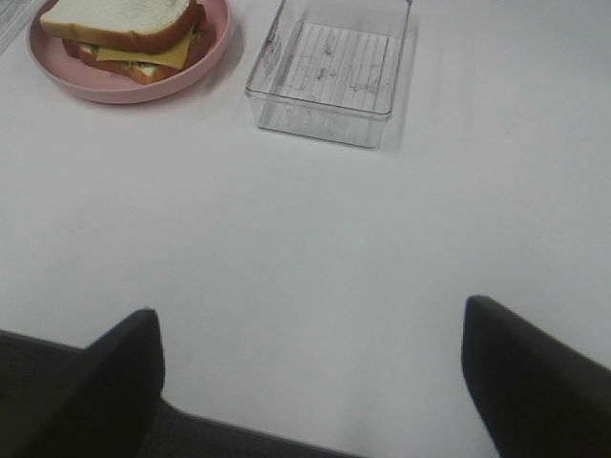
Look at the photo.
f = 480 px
[request] you're the gripper. is the sandwich less than 62 cm from your fingertips?
[reply] yep
